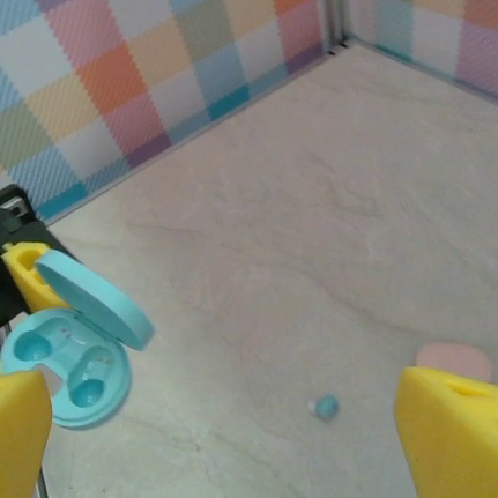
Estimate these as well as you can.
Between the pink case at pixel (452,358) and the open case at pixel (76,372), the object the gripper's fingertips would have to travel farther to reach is the pink case.
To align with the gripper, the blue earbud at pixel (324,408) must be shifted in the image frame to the left.
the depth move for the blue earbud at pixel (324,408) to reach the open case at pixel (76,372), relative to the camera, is closer
